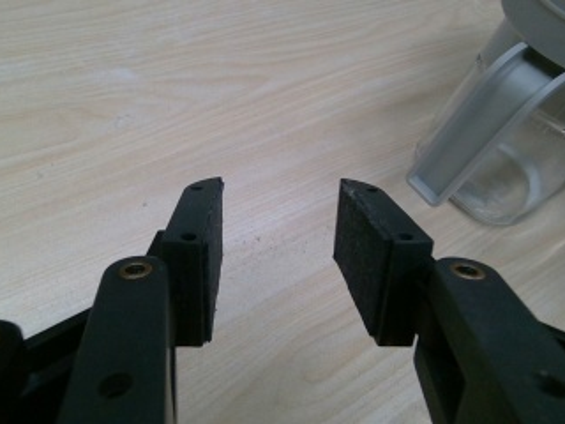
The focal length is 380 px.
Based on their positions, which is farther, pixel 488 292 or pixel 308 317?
pixel 308 317

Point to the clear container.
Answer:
(519, 149)

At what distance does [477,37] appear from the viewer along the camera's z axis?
362 millimetres

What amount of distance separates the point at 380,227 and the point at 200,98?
180mm

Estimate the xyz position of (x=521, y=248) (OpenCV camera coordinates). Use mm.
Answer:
(131, 20, 218)

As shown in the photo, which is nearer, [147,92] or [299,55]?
[147,92]

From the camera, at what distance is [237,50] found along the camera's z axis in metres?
0.272

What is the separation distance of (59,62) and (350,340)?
0.754ft

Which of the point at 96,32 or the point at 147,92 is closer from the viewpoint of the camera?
the point at 147,92

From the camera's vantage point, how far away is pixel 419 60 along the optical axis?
31.6cm

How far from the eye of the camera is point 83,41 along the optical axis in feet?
0.796

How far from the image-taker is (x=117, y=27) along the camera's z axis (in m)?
0.259

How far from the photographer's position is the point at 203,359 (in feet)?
0.481

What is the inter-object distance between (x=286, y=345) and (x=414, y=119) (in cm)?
18.4

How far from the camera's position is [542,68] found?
0.149 metres

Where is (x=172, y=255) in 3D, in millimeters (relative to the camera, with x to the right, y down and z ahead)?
(-23, 9, 79)

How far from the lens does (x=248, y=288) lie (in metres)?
0.168

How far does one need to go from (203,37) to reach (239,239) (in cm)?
17.0
